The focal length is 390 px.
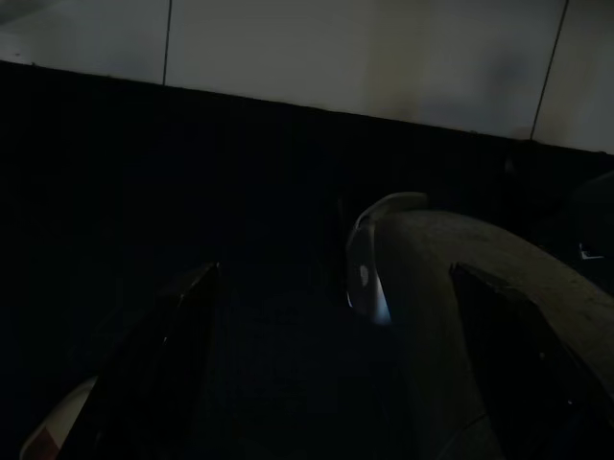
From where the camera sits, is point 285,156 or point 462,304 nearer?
point 462,304

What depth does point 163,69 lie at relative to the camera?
591 millimetres

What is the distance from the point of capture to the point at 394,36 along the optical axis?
1.884 ft

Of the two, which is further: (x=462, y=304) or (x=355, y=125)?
(x=355, y=125)

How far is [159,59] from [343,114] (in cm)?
30.0

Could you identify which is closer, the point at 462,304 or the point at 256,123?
the point at 462,304

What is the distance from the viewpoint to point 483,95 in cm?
57.6

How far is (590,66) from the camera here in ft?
1.86

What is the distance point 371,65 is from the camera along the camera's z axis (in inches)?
22.87

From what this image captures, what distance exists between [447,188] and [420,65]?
0.624 feet

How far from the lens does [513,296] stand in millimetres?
84

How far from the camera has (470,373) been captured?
11.1cm

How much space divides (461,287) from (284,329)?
527 mm

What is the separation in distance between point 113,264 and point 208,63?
34.9 centimetres

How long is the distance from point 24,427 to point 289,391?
18.07 inches

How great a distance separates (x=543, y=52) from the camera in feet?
1.86

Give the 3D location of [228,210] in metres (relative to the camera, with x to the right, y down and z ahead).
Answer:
(-0.121, -0.031, 0.592)

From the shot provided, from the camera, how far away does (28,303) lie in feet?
2.03

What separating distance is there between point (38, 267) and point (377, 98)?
0.60 metres

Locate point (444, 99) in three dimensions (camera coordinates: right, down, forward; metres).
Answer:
(0.208, -0.200, 0.579)

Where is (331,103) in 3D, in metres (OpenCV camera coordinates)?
(0.036, -0.194, 0.582)
